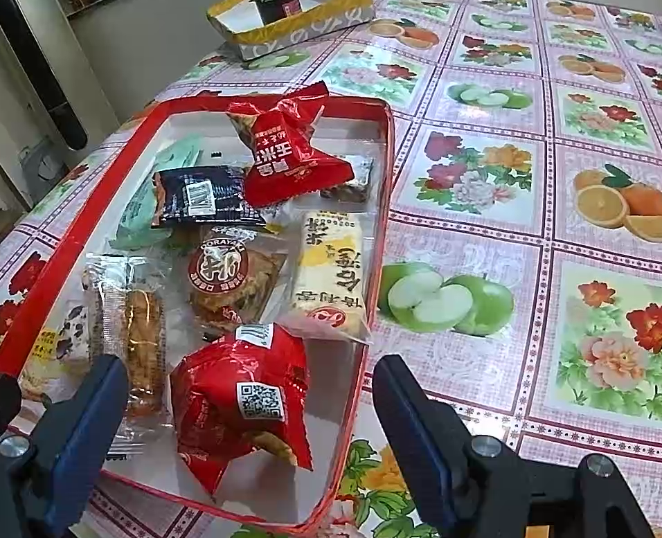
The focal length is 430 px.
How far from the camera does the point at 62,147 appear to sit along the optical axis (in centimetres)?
173.4

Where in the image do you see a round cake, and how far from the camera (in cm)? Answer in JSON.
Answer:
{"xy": [228, 272], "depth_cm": 21.4}

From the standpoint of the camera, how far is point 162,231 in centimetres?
23.4

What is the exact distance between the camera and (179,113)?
346mm

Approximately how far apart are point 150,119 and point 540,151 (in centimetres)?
33.2

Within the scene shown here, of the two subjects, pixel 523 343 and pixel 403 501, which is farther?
pixel 523 343

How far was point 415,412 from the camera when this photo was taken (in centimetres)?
9.2

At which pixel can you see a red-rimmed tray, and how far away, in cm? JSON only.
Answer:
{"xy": [68, 279], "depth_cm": 25.1}

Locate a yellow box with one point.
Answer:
(290,9)

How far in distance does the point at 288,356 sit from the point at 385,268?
4.32 inches

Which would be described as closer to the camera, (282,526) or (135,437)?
(282,526)

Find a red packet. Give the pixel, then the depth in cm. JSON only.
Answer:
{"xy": [242, 404], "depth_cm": 14.9}

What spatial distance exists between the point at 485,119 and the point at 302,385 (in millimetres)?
300

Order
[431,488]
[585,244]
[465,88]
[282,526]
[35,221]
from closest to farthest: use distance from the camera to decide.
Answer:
[431,488]
[282,526]
[585,244]
[35,221]
[465,88]

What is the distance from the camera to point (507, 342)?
215mm

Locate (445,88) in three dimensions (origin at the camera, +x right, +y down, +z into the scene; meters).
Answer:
(0.123, -0.180, 0.399)

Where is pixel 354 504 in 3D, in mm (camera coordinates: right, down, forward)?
(15, 104, 170)

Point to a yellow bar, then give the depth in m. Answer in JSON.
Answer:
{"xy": [332, 272], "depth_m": 0.199}

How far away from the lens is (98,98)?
1.71 m

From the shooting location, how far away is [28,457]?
60 mm

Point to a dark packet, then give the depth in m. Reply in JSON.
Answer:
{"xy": [207, 196], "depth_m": 0.229}

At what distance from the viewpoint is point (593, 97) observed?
0.36 metres

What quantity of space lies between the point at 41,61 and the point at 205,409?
6.359 feet
